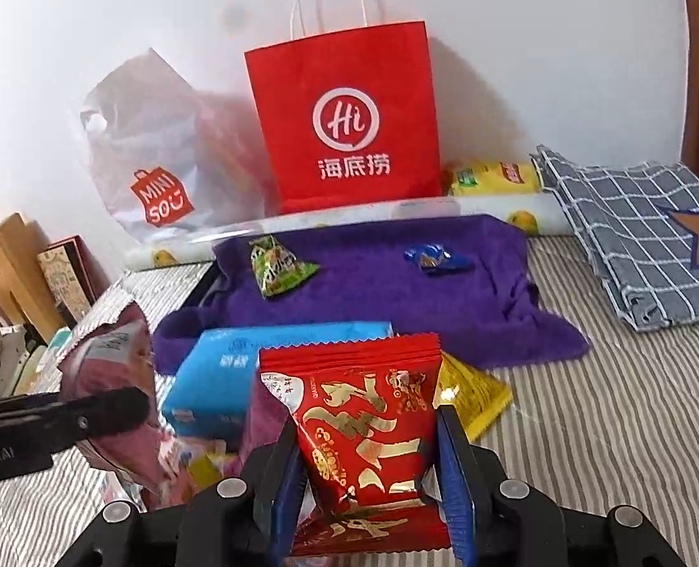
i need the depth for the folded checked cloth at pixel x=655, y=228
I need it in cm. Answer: 36.2 centimetres
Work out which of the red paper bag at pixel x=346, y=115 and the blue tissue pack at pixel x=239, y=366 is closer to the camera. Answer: the blue tissue pack
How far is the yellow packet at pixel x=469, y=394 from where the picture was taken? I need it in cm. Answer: 23.6 centimetres
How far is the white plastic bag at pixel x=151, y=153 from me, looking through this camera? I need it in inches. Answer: 18.0 inches
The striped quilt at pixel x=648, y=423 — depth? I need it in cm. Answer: 20.8 centimetres
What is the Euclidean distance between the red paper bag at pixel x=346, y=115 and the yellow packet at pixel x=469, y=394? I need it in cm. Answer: 36.7 centimetres
